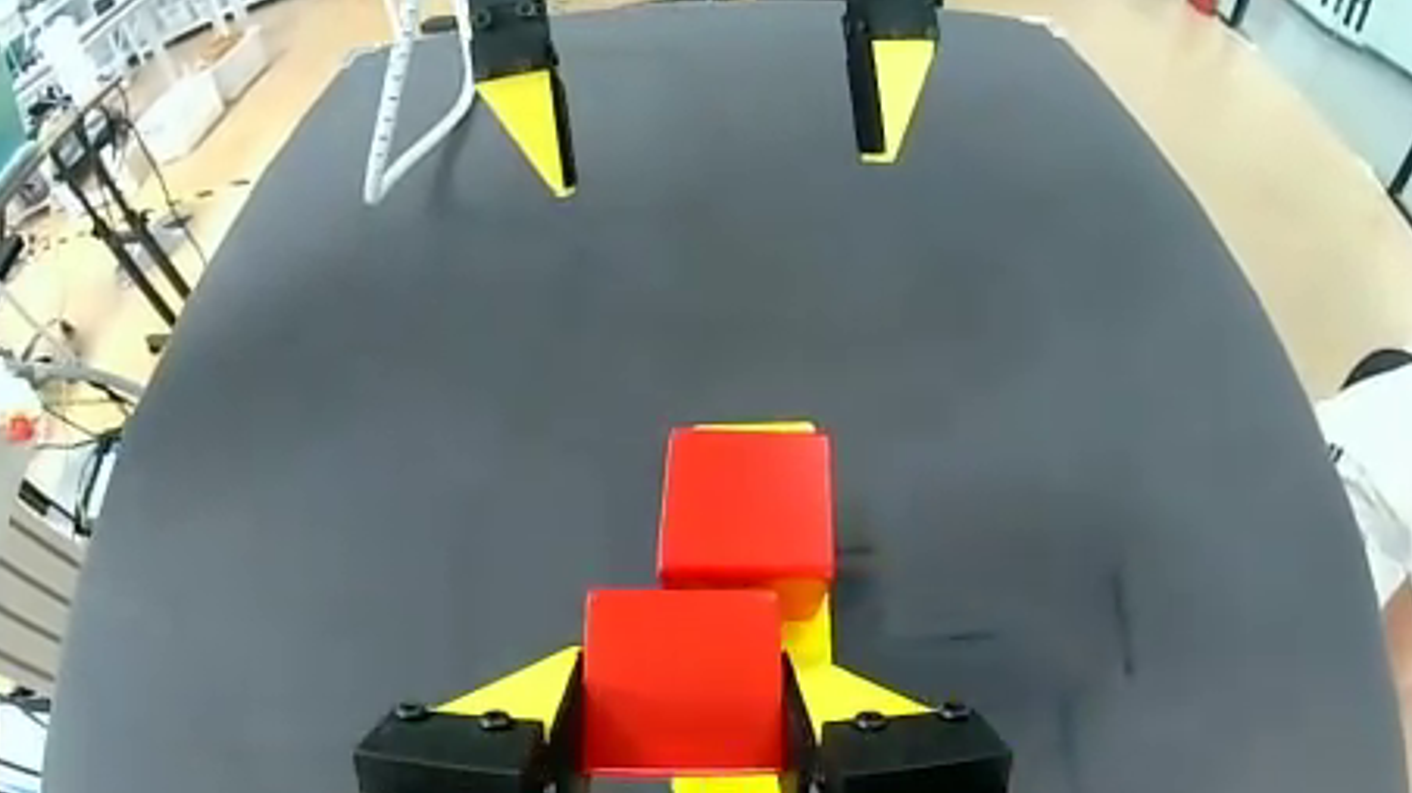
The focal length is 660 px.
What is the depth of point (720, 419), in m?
0.265
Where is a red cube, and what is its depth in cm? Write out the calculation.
Pixel: (745, 510)
Opposite edges: (665, 521), (833, 527)
Span in pixels = √((833 − 665)² + (527 − 521)²) = 168 px
Physical span ≈ 3.0 cm
Distance = focal length × physical span / span in pixels = 660 × 3.0 / 168 = 11.8 cm
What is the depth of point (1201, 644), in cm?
19.6
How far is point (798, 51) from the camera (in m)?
0.436
